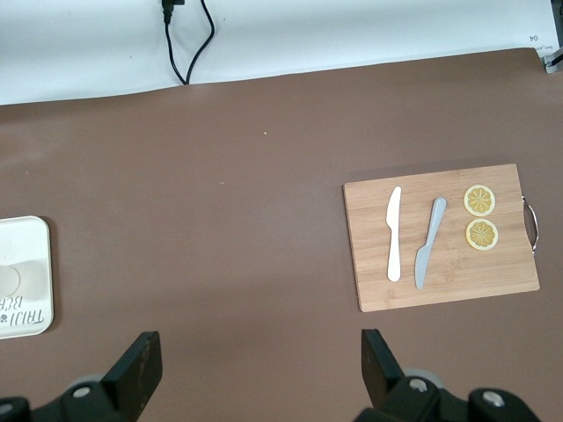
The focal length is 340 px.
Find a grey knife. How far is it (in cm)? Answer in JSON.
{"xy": [438, 207], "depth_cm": 62.3}
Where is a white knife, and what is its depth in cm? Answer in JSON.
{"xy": [393, 265], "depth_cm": 61.7}
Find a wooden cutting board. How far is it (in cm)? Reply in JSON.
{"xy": [462, 272], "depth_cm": 61.6}
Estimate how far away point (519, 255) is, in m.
0.618
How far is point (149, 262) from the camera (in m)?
0.638
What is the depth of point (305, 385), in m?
0.613
